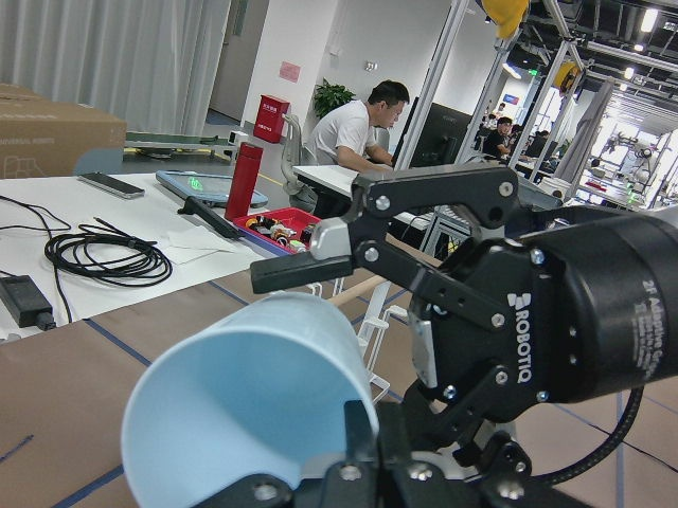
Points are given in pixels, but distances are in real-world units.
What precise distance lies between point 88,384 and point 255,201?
96.5cm

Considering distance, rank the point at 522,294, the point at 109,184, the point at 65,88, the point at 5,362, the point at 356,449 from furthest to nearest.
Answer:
the point at 65,88 > the point at 109,184 > the point at 5,362 > the point at 522,294 > the point at 356,449

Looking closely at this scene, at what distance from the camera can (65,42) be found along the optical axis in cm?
338.9

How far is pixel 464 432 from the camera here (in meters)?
0.215

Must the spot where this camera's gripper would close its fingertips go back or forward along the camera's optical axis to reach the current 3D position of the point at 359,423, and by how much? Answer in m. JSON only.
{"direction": "back", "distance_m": 0.019}

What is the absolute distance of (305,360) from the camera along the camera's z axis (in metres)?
0.216

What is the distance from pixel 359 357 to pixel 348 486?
0.077 metres

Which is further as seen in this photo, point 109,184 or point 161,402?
point 109,184

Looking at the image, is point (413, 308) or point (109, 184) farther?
point (109, 184)

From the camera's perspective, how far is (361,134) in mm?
2709

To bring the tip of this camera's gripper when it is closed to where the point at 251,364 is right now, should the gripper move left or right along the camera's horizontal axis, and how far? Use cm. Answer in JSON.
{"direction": "left", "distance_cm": 5.2}

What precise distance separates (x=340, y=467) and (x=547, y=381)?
130 mm

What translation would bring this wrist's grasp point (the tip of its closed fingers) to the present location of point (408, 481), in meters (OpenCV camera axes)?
(0.003, -0.007, -0.050)

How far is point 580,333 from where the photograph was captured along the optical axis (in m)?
0.186

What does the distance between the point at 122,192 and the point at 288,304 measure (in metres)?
1.277

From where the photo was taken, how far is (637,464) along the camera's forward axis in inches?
30.51

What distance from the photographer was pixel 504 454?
0.704 feet

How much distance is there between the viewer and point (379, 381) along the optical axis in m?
0.755

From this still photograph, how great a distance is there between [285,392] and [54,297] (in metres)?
0.761

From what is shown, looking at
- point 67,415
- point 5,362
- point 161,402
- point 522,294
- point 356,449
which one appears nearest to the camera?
point 356,449

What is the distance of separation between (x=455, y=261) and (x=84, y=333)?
598 millimetres

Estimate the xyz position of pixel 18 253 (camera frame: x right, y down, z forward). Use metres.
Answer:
(-0.605, -0.005, 0.918)

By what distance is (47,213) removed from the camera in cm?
109.9

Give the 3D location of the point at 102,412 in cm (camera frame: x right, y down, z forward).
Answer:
(-26.4, 17.3, 54.2)

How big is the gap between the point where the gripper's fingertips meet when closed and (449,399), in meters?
0.054

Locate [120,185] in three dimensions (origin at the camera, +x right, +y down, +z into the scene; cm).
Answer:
(-61.3, -19.5, 136.0)

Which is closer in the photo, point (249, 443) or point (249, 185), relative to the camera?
point (249, 443)
